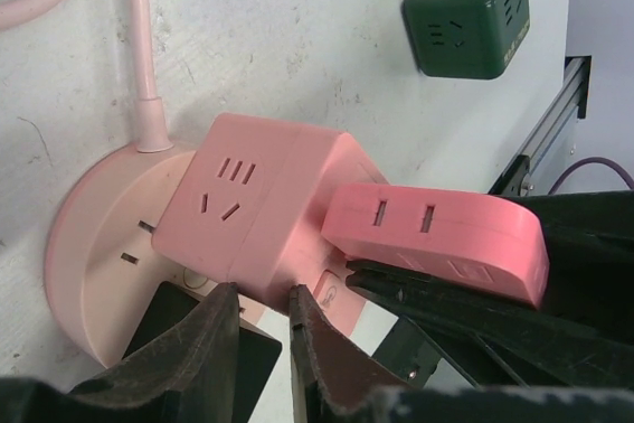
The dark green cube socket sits twenty-eight centimetres from the camera.
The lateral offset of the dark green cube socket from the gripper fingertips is eleven centimetres to the right.
